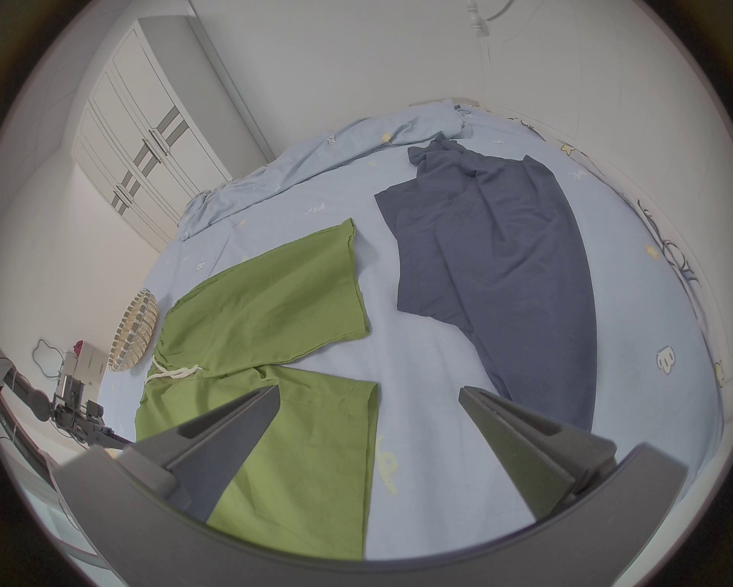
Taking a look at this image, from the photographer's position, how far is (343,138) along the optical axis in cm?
55.1

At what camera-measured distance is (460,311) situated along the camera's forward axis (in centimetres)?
19.1

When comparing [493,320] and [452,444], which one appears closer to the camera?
[452,444]

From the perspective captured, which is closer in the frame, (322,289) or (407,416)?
(407,416)

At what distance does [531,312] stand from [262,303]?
1.045 ft

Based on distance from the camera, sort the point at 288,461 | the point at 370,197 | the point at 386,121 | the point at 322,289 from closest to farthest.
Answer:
the point at 288,461
the point at 322,289
the point at 370,197
the point at 386,121

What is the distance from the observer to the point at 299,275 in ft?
0.846

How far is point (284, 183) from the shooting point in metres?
0.569

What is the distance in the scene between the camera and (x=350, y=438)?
0.157m

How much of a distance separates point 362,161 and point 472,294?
0.522m

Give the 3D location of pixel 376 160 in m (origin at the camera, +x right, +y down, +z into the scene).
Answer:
(0.028, -0.376, 0.496)

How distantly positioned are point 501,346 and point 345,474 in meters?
0.183

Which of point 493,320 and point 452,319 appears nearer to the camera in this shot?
point 493,320

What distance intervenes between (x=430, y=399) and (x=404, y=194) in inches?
13.05

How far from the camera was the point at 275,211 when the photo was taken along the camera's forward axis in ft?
1.634

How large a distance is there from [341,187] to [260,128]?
1.440 metres

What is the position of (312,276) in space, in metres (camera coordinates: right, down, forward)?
(-0.070, -0.022, 0.252)

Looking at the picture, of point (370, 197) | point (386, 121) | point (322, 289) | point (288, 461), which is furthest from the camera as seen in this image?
point (386, 121)

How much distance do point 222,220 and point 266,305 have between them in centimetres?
66.4

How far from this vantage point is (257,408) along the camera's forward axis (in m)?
0.065

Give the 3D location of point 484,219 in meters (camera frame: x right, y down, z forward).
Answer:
(0.172, -0.108, 0.253)

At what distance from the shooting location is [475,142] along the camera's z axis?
1.393 ft

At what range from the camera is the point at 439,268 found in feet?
0.749
